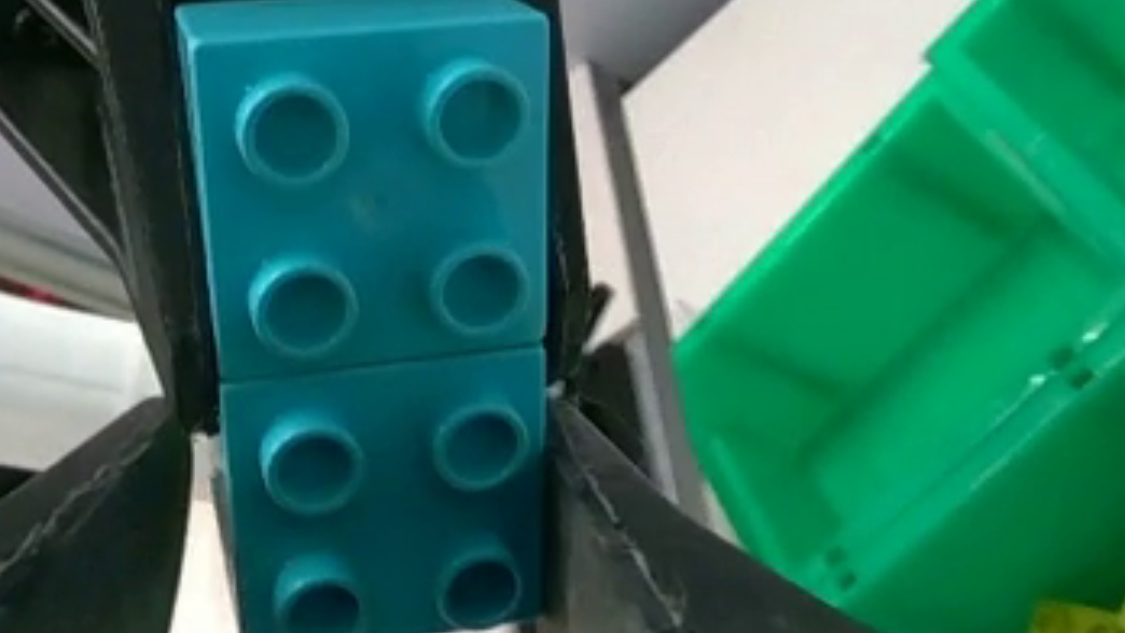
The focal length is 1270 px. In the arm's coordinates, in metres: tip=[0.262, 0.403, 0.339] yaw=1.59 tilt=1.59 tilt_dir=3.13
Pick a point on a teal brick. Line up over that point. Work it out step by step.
Teal brick: at (370, 305)
Going straight down, the gripper lands: below the image
Offset right in the image ≈ 0.028 m
Offset up in the image ≈ -0.010 m, after correcting for the viewing angle (in raw pixels, the point is above the landing spot)
Image right, in the arm's axes = (cos(yaw), sin(yaw)) = (cos(1.59), sin(1.59)) = (-0.019, 1.000)
Image up, in the arm's axes = (-sin(yaw), cos(yaw)) = (-1.000, -0.019)
Move = offset right × image right + offset up × image up = 0.028 × (-0.019, 1.000) + (-0.010) × (-1.000, -0.019) = (0.009, 0.028) m
New position = tip + move = (0.262, 0.403) + (0.009, 0.028) = (0.271, 0.431) m
Length of the move = √(0.009² + 0.028²) = 0.029 m
Already lined up (within 0.02 m)? 0.029 ≥ 0.02, so no
